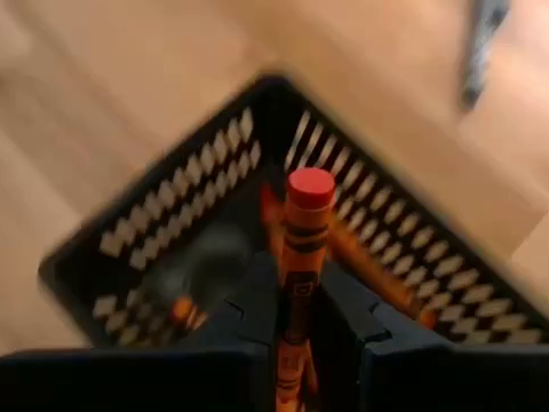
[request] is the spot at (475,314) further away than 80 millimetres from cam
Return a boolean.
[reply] True
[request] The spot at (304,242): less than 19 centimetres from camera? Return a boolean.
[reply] True
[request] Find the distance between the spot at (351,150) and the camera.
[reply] Roughly 13.8 centimetres
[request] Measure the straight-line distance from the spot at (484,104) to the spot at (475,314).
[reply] Roughly 11.5 centimetres
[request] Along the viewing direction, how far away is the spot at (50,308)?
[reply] Roughly 16.8 centimetres
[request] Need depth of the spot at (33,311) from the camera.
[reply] Roughly 16.8 centimetres
